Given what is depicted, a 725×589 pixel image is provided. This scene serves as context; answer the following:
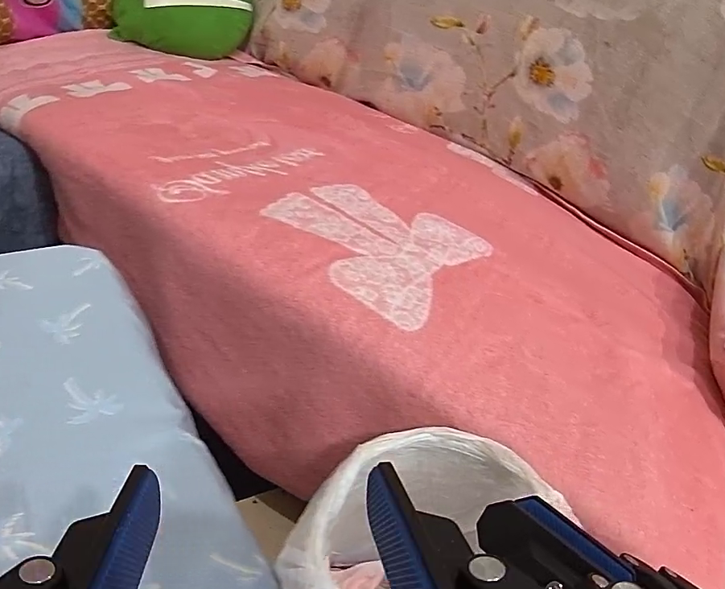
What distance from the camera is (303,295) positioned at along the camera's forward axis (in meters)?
0.445

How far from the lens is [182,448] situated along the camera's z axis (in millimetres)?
319

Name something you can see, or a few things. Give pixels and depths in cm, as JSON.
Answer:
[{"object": "white plastic bag", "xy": [327, 506], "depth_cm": 30.2}, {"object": "round green cushion", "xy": [183, 3], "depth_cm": 96.3}]

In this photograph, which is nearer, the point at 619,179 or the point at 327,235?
the point at 327,235

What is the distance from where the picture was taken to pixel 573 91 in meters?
0.814

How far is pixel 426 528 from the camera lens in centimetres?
9.4

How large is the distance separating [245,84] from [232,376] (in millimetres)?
654

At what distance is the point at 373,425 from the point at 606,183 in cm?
71.8

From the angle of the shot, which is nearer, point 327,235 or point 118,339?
point 118,339

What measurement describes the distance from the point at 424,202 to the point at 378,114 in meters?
0.405

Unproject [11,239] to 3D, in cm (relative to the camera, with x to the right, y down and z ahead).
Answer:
(-52.8, -10.0, 61.9)

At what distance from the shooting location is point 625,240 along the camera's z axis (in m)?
0.882

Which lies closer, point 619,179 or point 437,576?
point 437,576

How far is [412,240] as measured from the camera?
587mm

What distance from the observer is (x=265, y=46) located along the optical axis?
1.097 meters

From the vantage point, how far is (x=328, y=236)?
52.3cm

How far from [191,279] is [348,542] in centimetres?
31.5

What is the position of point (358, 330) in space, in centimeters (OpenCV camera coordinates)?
(-0.3, 3.1, 43.3)
